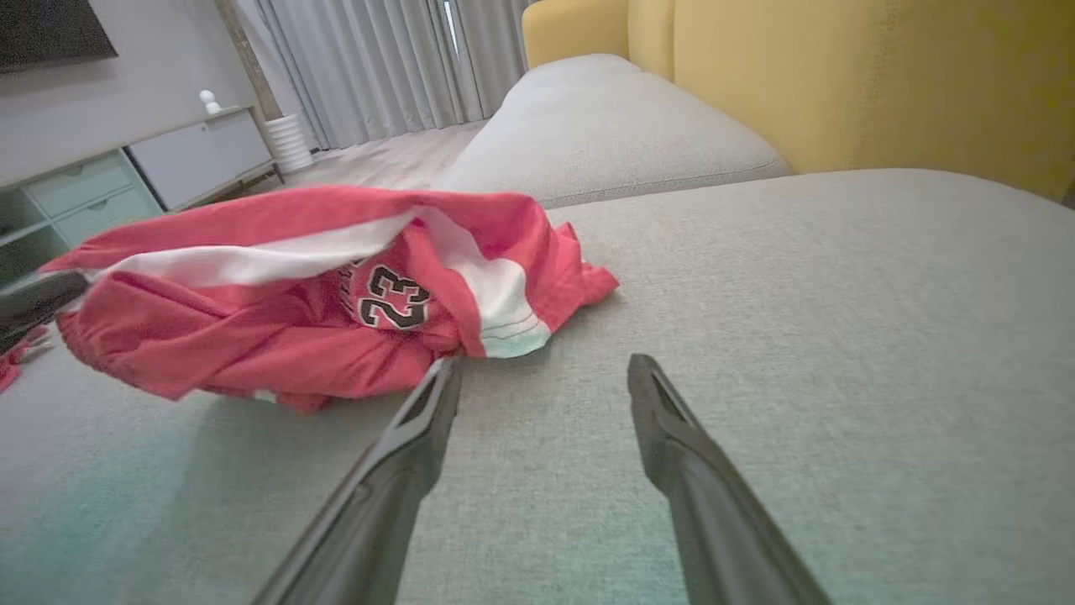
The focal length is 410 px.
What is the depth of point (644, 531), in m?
0.148
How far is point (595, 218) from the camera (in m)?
0.369
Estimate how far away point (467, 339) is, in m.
0.190
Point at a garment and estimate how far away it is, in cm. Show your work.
Pixel: (253, 335)
Endpoints: (310, 188), (359, 398)
Apparent span = sqrt((359 - 310)^2 + (398 - 188)^2) = 216 px
Real span ≈ 9.7 cm
Depth = focal length * real span / apparent span = 410 * 9.7 / 216 = 18.4 cm
